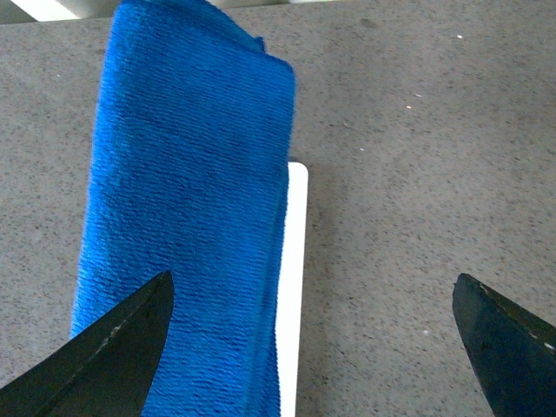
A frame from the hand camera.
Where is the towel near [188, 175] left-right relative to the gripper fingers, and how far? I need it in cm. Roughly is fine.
5 cm left.
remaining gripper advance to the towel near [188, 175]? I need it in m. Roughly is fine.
0.08 m.
